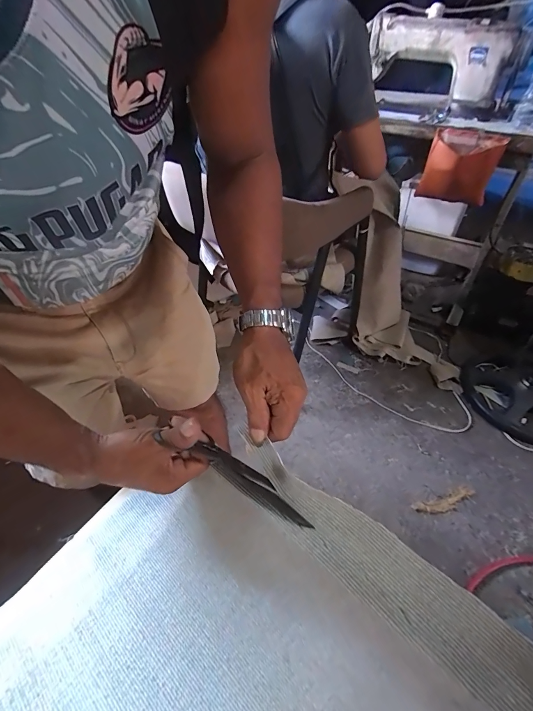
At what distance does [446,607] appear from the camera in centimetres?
25.7

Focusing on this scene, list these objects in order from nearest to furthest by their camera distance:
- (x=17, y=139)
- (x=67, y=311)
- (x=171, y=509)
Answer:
(x=17, y=139)
(x=171, y=509)
(x=67, y=311)

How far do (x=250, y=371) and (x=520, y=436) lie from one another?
1195mm

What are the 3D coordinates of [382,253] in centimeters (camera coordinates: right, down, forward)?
(43.6, -38.4, 123.5)

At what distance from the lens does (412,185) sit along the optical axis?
1585 mm

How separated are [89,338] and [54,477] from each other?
0.286 meters

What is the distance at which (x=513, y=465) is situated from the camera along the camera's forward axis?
41.46 inches

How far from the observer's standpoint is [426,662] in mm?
241

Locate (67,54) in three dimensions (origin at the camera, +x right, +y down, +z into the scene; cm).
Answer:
(-10.3, -15.6, 17.0)

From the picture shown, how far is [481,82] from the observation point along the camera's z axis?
3.452ft

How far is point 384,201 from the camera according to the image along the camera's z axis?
1171 millimetres

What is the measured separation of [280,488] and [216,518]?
9.5 centimetres

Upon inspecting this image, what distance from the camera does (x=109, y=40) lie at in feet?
0.593

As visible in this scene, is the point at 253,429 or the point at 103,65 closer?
the point at 103,65

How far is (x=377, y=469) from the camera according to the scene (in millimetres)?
1050

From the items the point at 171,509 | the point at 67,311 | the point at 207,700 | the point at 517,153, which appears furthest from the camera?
the point at 517,153

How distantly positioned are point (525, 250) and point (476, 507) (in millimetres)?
1002

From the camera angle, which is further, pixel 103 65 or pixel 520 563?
pixel 520 563

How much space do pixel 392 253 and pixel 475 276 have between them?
24.90 inches

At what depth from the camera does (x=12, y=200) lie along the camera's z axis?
210mm

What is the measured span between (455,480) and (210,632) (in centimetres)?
95.3

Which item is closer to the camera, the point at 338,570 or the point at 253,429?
the point at 338,570

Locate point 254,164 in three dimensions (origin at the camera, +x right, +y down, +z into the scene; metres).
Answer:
(-0.012, -0.201, 0.345)
